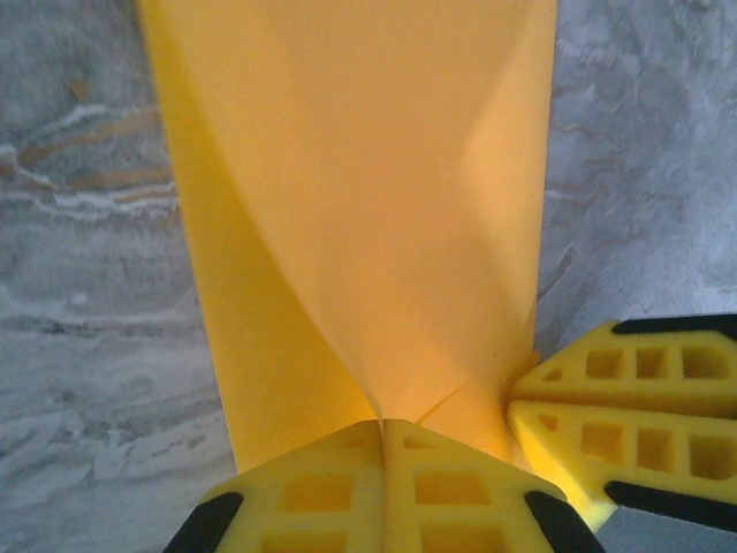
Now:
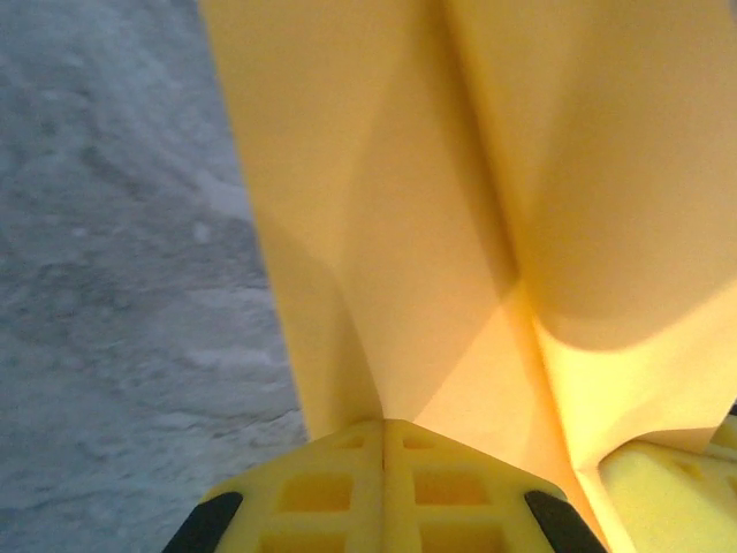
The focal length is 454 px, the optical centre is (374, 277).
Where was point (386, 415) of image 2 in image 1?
moved
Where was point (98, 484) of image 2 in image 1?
out of view
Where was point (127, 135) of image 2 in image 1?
out of view
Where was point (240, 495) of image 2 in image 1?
on the gripper
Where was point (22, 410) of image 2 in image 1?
out of view
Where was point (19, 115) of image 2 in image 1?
out of view
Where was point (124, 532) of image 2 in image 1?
out of view
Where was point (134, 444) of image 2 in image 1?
out of view
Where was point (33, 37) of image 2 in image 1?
out of view
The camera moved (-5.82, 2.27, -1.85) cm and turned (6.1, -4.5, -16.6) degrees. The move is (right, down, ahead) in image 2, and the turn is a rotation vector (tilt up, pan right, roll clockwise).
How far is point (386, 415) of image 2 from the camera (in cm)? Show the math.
In image 1: it moved, so can't triangulate
Estimated depth ≈ 9.0 cm
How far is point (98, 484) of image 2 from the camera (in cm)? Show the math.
In image 1: out of view, so can't triangulate
Estimated depth ≈ 6.8 cm
